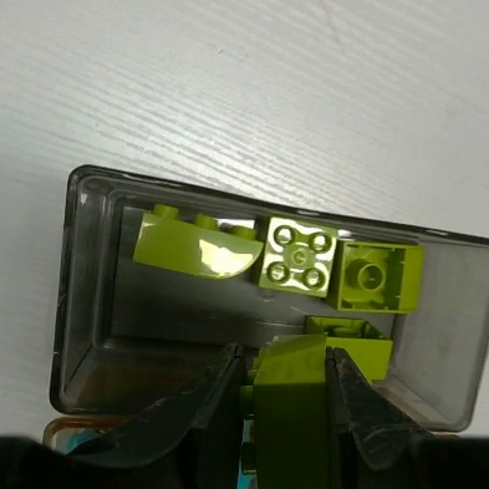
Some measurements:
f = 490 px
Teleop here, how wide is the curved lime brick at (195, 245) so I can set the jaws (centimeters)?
Around 2.4 cm across.
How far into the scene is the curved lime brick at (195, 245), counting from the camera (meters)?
Somewhere near 0.188 m.
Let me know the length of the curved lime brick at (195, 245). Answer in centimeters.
4.5 cm or so.
